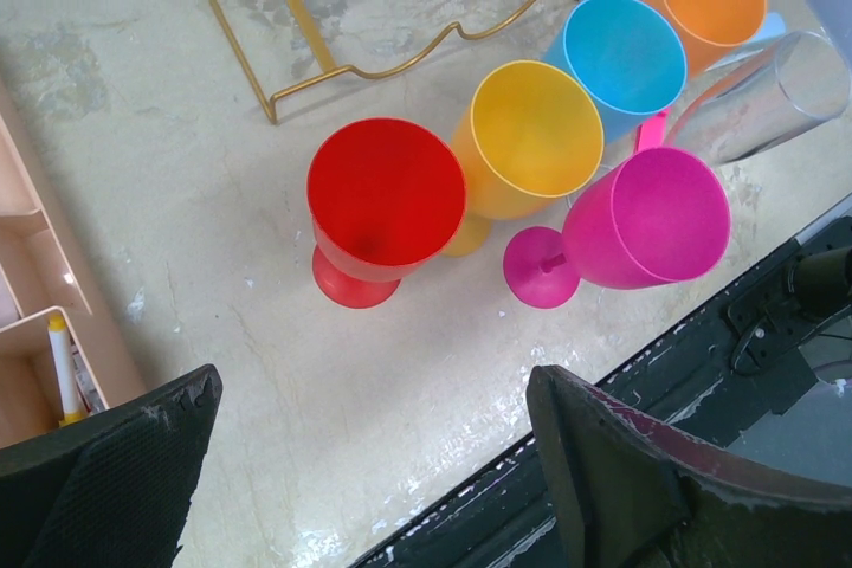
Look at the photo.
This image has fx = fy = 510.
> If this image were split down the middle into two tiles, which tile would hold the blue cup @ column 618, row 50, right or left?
Right.
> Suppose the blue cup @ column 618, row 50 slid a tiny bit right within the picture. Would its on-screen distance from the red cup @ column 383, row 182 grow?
Yes.
